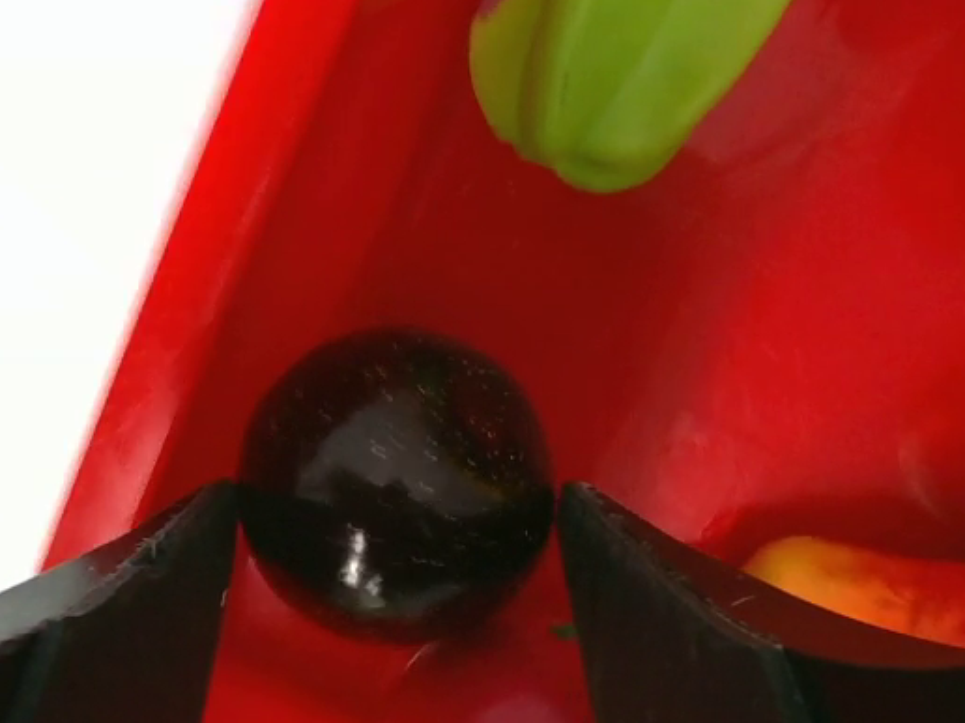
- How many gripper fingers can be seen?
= Two
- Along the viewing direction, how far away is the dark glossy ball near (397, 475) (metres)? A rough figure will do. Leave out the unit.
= 0.14
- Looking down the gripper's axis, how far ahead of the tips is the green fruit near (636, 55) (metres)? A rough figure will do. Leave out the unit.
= 0.04
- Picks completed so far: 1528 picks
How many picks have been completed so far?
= So far, 1528 picks have been completed.
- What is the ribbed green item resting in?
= A red tray
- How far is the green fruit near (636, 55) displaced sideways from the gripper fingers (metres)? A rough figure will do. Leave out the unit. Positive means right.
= +0.04
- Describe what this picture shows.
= A gripper's two dark fingers are on either side of a dark, shiny round object in a red tray, with a ribbed green item and an orange-red item nearby.
